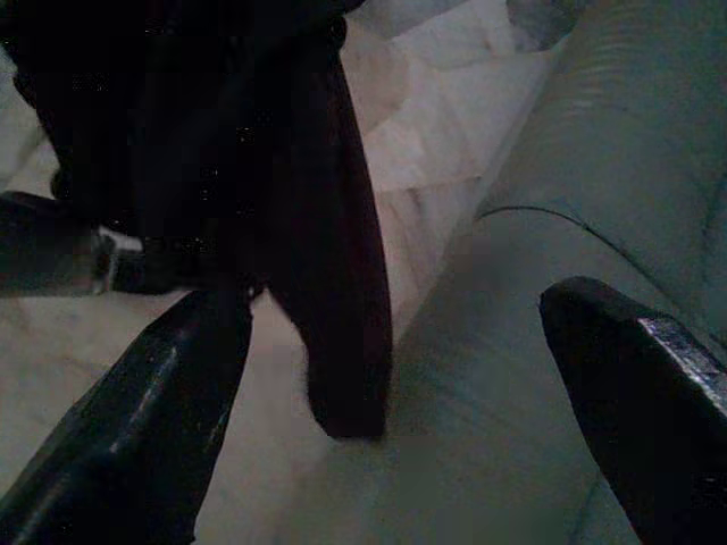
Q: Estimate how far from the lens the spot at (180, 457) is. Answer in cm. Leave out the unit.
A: 6.7
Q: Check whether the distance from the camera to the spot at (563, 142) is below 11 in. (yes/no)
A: No.
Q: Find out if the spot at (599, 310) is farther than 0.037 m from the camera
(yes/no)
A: Yes.
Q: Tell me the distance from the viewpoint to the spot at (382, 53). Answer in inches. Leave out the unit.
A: 34.8
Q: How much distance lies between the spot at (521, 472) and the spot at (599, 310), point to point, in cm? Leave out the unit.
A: 36.2
